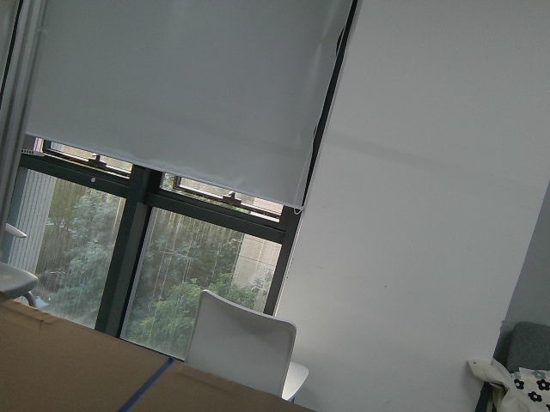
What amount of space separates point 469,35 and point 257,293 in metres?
1.56

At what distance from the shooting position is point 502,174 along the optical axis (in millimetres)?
1625

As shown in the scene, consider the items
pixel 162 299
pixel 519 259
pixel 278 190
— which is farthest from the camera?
pixel 162 299

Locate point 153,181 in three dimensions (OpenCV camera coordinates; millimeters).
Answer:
(-670, -127, 2184)

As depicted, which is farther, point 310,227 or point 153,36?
point 153,36

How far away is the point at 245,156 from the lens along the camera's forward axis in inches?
78.20

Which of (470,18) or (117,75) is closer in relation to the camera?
(470,18)

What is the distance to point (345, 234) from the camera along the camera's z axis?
1714 mm

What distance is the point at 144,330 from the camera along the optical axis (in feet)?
7.39

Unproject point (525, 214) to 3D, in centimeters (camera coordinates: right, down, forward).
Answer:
(102.3, 3.9, 161.7)

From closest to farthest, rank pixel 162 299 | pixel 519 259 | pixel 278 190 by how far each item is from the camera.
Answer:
pixel 519 259 < pixel 278 190 < pixel 162 299

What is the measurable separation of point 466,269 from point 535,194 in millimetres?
414

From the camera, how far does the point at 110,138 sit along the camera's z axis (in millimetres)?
2082

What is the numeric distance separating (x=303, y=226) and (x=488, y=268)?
783 mm

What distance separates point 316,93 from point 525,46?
883mm

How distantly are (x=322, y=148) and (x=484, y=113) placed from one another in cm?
67.3

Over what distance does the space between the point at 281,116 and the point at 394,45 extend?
0.60 metres

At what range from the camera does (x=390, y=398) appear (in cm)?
169.7

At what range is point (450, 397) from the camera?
1.67 metres

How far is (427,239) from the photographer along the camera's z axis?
5.468 ft

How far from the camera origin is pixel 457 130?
1.64 metres

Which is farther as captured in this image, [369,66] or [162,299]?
[162,299]

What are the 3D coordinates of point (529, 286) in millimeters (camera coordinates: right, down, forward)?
(1159, 372, 1799)
